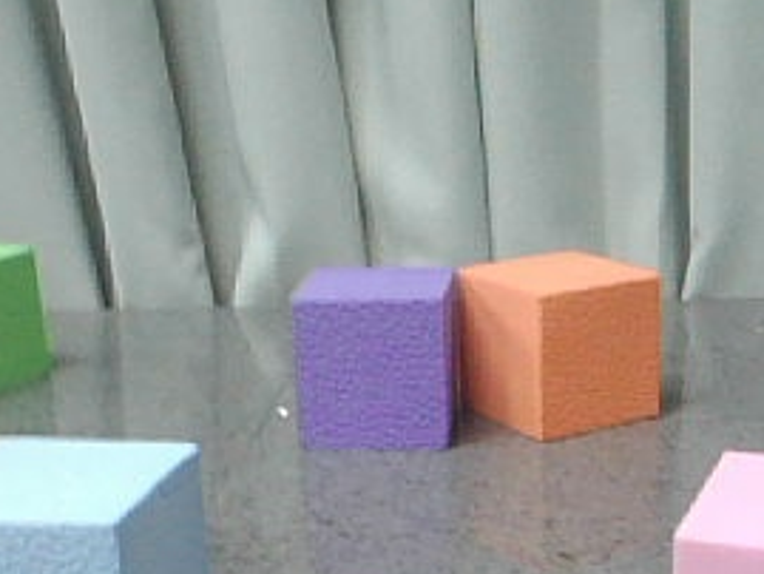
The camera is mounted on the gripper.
Compute the depth of the purple cube at (376, 325) in camera coordinates. Reply in plain English.

Maybe 53.1 centimetres.

How wide does the purple cube at (376, 325) measure? Reply in plain English.

I'd say 6.2 centimetres.

